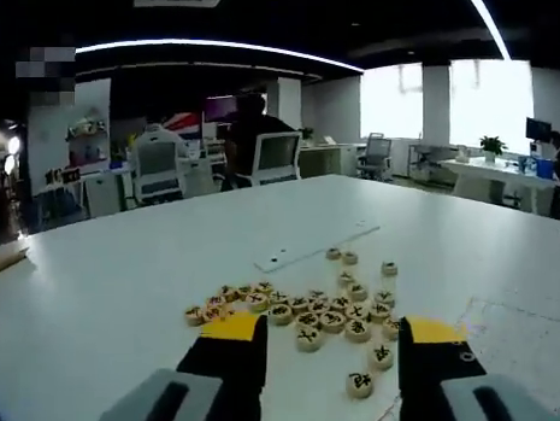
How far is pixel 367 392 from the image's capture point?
16.6cm

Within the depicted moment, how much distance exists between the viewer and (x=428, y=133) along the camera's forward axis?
432.9 cm

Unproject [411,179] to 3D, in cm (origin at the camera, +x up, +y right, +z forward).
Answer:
(61.0, 254.8, 447.2)

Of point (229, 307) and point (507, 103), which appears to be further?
point (507, 103)

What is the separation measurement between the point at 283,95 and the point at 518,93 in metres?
5.378

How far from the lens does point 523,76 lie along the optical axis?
239.4cm

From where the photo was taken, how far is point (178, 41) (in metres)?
3.207

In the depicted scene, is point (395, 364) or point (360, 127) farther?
point (360, 127)

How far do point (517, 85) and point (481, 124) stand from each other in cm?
113.5

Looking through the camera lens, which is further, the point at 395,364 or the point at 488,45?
the point at 488,45

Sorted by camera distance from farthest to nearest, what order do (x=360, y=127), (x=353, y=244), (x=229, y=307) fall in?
(x=360, y=127)
(x=353, y=244)
(x=229, y=307)

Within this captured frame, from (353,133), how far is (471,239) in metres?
5.834

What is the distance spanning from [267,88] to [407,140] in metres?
3.847

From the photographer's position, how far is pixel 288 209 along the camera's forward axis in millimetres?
721

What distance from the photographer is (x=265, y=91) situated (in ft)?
20.693

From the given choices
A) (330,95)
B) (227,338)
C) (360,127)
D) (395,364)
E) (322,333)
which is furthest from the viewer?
(330,95)

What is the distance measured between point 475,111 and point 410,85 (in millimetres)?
1578

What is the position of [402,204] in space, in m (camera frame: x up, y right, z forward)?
(0.016, 0.364, 0.696)

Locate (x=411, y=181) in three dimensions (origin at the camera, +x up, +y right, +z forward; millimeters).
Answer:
(545, 2471, 4340)

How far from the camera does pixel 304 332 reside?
246 mm

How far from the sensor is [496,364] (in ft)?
0.475

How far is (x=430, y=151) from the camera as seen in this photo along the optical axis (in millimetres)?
4180

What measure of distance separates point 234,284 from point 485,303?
1.178 feet
